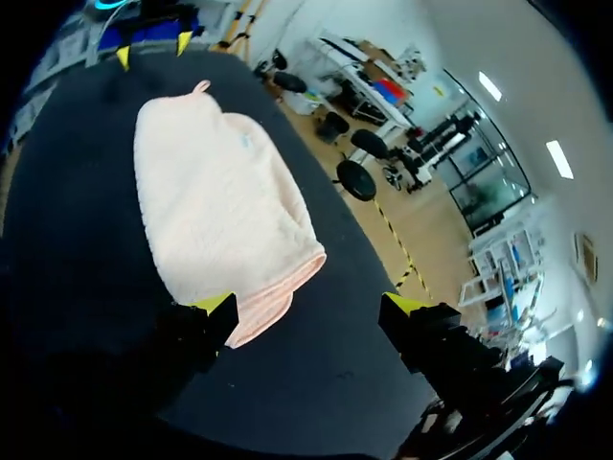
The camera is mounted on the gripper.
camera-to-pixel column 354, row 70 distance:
146cm
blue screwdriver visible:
no
